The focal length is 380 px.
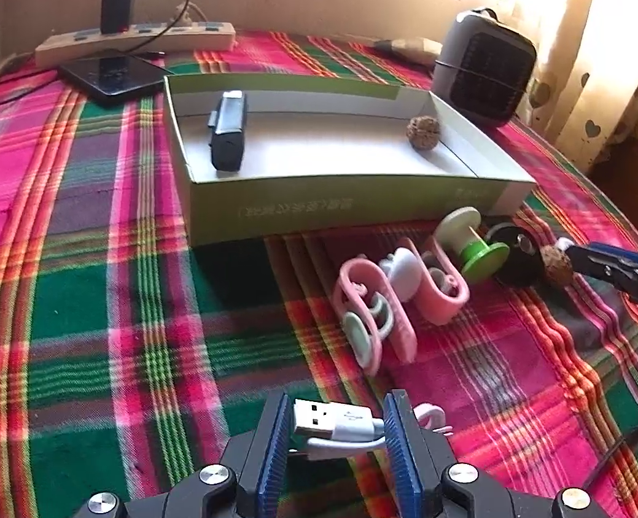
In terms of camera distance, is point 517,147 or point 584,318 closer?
point 584,318

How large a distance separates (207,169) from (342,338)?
130 mm

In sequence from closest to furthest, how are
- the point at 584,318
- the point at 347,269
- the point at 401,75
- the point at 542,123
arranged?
the point at 347,269
the point at 584,318
the point at 401,75
the point at 542,123

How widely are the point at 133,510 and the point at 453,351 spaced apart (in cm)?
14.6

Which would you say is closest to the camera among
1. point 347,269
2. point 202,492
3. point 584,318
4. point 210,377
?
point 202,492

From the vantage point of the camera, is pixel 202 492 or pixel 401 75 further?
pixel 401 75

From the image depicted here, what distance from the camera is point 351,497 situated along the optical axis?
0.357ft

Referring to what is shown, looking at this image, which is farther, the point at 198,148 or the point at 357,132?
the point at 357,132

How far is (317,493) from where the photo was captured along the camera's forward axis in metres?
0.11

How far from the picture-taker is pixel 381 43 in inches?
22.06

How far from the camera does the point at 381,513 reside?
4.17 inches

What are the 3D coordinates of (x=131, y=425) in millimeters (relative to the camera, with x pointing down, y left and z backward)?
(55, 66, -110)

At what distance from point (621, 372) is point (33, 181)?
15.49 inches

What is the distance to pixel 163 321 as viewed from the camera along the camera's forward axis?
0.14m

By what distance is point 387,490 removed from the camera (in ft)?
0.37

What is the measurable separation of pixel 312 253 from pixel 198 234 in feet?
0.18

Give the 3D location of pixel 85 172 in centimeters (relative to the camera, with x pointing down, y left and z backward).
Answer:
(-5.7, 14.2, -19.6)

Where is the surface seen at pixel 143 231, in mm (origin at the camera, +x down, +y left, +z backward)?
(-16, 87, -173)

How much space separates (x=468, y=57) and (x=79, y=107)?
15.04 inches

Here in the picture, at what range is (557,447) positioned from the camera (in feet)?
0.44

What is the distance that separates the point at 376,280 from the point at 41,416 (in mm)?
147

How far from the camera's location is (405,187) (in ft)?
0.65

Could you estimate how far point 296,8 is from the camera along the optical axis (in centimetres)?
54.5
